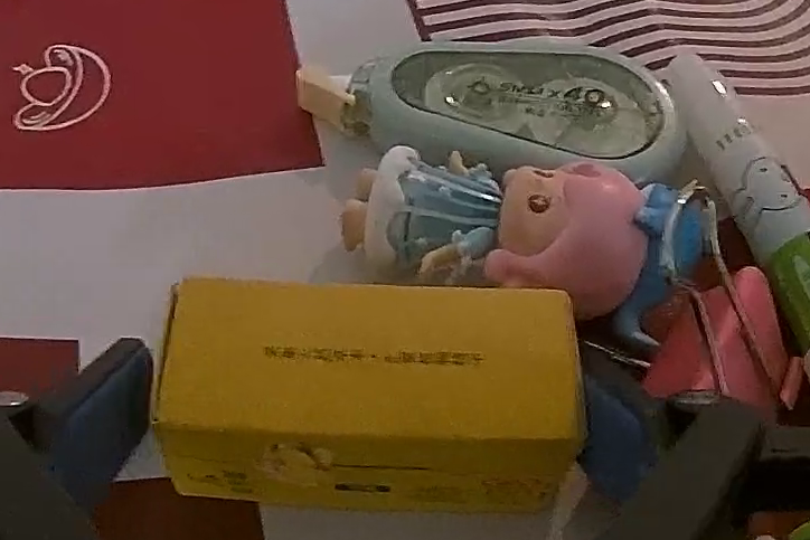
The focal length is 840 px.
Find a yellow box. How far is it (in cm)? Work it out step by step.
Location: (289, 389)
Opposite edges: (155, 389), (581, 404)
Size in pixels = √((581 − 155)² + (404 − 389)²) = 426 px
True size ≈ 6.7 cm
Depth = focal length × true size ÷ size in pixels = 840 × 6.7 ÷ 426 = 13.2 cm
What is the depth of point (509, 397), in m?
0.13
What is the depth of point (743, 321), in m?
0.15
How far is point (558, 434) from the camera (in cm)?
12.1
